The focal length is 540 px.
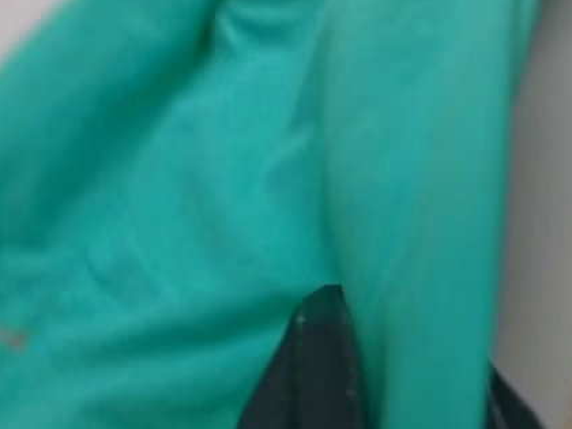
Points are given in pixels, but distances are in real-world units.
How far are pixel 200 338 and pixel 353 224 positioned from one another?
40mm

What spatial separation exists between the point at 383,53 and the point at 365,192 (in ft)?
0.097

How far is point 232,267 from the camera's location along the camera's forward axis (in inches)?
4.16

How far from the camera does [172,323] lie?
10.3cm

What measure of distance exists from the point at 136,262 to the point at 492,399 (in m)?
0.080

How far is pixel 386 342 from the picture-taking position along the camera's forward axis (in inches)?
2.71

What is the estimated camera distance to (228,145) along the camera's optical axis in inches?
5.06

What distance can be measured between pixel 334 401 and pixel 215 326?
45 millimetres

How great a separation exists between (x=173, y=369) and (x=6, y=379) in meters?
0.041

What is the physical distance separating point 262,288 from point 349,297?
2.9 centimetres

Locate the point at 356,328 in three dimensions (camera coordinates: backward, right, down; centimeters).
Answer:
(-7.2, 1.0, 1.6)

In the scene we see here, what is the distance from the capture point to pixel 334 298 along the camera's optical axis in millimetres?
76

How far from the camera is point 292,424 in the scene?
0.202ft

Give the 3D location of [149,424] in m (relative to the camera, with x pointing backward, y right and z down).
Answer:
(-0.092, -0.024, 0.037)

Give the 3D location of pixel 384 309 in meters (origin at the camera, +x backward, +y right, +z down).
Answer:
(-0.071, 0.013, 0.013)

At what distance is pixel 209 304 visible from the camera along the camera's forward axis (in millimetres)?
103

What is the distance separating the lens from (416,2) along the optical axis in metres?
0.101

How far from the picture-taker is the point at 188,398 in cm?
9.3
